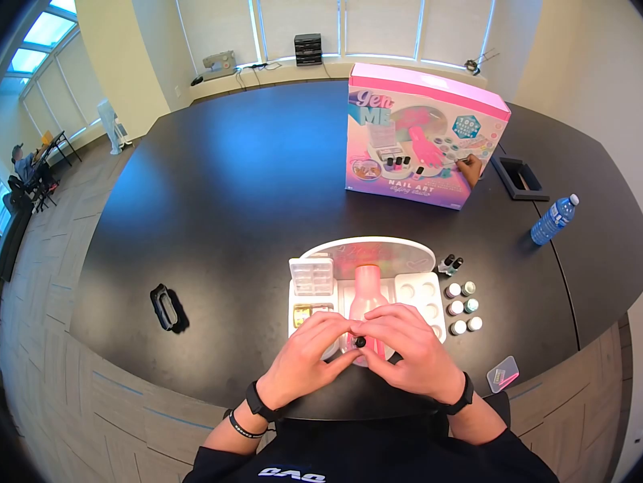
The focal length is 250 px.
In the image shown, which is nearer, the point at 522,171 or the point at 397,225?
the point at 397,225

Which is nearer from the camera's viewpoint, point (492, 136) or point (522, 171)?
point (492, 136)

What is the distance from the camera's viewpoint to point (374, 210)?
1.959ft

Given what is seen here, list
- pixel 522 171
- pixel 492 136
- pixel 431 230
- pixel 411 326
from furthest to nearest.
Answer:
pixel 522 171
pixel 431 230
pixel 492 136
pixel 411 326

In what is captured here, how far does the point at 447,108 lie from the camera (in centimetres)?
35.2

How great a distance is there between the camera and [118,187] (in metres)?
1.969

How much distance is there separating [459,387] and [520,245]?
0.497 m

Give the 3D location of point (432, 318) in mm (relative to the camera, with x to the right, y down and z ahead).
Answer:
(205, 144, 410)

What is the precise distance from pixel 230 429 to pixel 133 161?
271.7 centimetres

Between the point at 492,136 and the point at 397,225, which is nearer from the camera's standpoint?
the point at 492,136

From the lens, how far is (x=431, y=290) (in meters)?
0.433

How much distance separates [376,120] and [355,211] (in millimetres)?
249

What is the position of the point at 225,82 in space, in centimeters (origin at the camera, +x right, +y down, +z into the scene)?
(-102.9, -164.1, 205.0)

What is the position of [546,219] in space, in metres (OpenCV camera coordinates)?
(0.604, -0.055, 0.454)

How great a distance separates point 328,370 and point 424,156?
1.435 ft

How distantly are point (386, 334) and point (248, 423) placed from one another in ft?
0.777

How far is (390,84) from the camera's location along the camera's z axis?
1.151ft

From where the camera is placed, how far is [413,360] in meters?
0.235

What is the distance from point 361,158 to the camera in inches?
20.29

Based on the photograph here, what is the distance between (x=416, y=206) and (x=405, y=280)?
0.232 metres

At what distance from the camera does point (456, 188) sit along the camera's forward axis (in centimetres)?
51.5

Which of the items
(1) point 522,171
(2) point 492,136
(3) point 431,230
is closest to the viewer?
(2) point 492,136

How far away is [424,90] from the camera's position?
341mm
